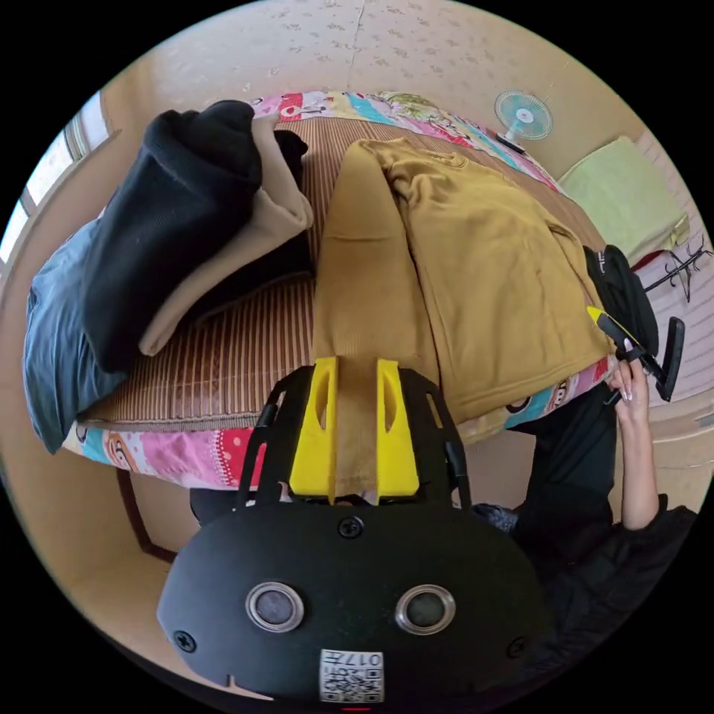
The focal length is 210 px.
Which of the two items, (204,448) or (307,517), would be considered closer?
(307,517)

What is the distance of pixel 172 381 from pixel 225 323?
108 millimetres

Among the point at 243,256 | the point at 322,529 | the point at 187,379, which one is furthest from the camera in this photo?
the point at 187,379

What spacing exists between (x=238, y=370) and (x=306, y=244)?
0.17 meters

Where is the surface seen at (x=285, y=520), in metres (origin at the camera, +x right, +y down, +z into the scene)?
(-0.020, 0.043, 0.047)

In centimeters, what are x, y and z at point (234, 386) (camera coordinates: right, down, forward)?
(-14.0, 2.4, 21.0)

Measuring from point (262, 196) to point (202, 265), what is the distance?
0.259 ft

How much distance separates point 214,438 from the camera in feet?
0.64

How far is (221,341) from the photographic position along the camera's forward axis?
224 millimetres

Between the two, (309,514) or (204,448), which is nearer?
(309,514)

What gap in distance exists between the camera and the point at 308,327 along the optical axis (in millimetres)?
223

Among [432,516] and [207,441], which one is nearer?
[432,516]

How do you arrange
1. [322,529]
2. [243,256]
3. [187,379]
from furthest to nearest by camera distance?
1. [187,379]
2. [243,256]
3. [322,529]

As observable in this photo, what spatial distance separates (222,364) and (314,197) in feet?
0.93

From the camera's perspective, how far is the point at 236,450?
0.633 ft

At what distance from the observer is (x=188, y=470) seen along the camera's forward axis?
194mm

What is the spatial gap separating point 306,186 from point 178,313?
0.29 meters

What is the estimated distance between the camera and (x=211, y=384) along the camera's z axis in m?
0.21

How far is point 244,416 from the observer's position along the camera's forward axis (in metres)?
0.20

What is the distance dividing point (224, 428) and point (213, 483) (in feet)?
0.26

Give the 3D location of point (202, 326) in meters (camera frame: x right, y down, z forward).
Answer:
(-0.207, -0.049, 0.229)

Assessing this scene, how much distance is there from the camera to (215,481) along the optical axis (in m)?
0.19

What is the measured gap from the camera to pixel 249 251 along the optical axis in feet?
0.47
